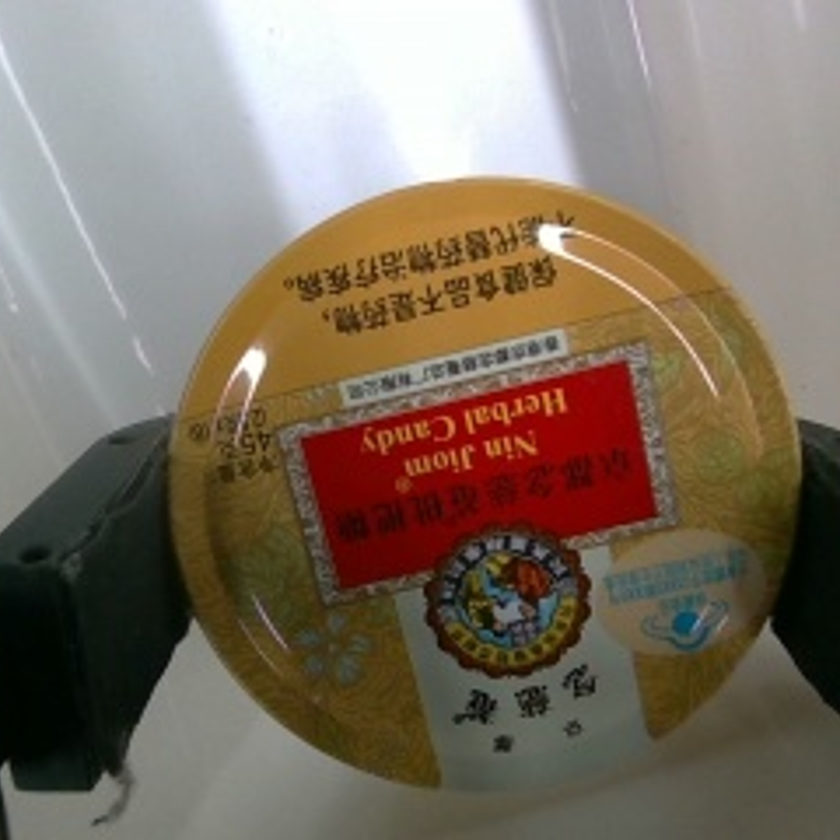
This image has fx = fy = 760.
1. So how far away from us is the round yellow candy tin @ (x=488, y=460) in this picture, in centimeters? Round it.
8 centimeters
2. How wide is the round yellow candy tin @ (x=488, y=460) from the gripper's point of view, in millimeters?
65 millimeters
